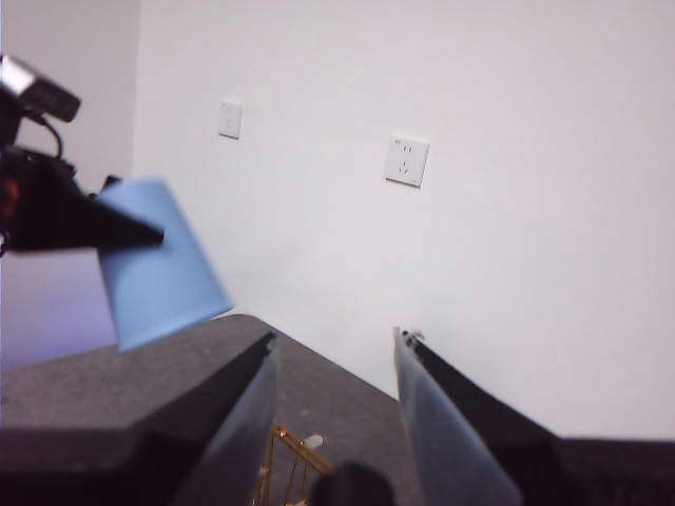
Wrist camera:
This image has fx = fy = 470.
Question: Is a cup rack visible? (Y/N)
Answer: Y.

